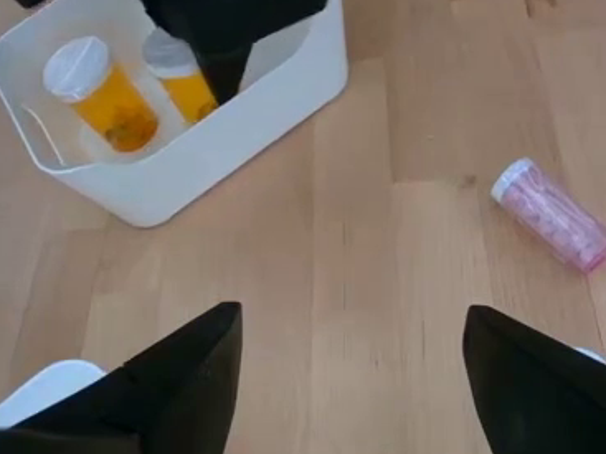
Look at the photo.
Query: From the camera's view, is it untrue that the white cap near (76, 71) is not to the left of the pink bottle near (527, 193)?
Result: yes
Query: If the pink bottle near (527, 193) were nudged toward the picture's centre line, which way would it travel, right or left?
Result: left
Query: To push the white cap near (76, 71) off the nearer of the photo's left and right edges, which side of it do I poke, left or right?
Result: right
